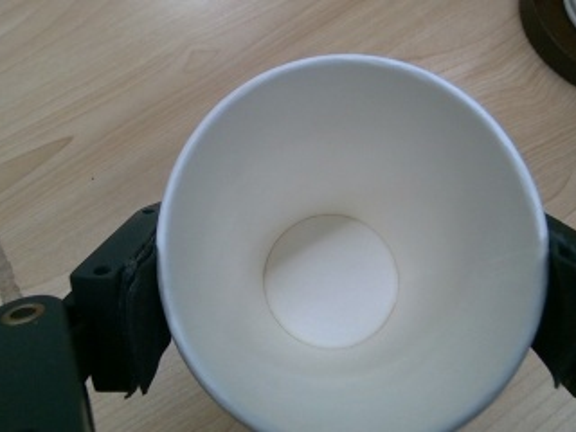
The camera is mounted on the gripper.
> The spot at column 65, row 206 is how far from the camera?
approximately 177 millimetres
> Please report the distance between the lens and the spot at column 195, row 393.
approximately 152 millimetres
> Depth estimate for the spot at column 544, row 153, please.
approximately 179 millimetres
